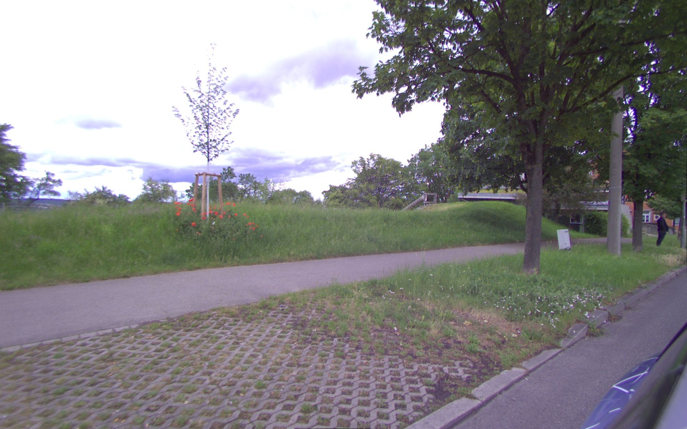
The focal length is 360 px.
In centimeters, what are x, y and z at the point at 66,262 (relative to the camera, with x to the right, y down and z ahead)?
(-521, 97, 680)

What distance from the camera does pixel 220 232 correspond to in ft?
29.7

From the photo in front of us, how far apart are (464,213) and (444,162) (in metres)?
4.55

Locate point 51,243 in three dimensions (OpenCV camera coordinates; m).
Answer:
(-5.71, 0.65, 7.06)

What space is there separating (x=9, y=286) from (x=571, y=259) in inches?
459

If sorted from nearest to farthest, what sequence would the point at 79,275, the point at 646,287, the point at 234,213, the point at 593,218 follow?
the point at 79,275 → the point at 646,287 → the point at 234,213 → the point at 593,218

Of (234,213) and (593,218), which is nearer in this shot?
(234,213)

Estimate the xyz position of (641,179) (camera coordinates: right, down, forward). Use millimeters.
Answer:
(11449, -1115, 13432)

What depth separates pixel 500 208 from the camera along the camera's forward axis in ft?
82.7

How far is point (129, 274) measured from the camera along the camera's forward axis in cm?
676

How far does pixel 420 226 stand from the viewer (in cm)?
1551

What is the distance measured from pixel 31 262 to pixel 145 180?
47698 mm

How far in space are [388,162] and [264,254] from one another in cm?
6104

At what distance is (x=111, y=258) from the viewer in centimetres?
729

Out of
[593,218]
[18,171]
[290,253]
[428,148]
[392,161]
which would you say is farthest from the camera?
[428,148]

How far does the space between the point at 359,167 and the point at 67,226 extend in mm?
60510

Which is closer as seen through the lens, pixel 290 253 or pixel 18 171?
pixel 290 253

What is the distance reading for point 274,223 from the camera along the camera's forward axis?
35.0 feet

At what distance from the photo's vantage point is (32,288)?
225 inches

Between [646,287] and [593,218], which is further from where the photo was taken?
[593,218]

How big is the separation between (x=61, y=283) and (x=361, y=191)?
63157mm

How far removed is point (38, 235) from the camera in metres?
7.55

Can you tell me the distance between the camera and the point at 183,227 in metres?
8.99
